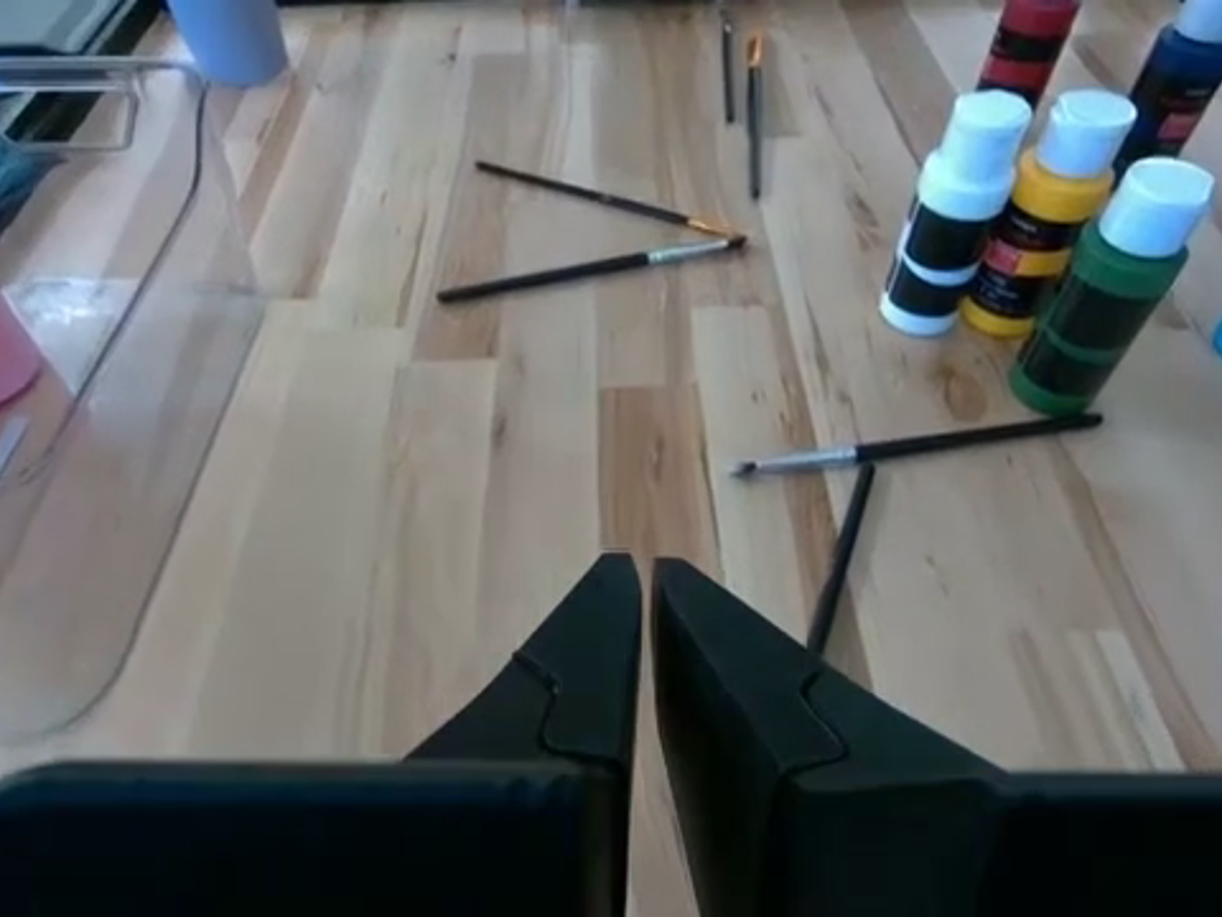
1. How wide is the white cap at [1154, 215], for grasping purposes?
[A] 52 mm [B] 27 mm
[B]
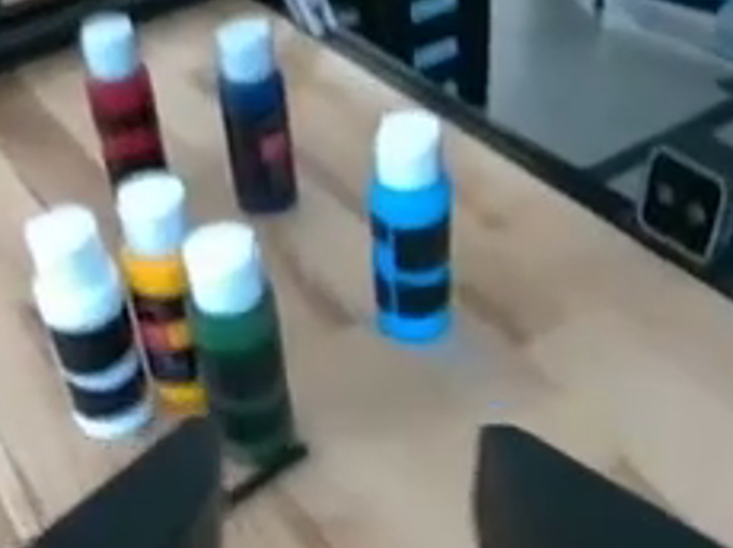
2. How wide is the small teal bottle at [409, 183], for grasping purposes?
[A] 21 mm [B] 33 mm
[B]
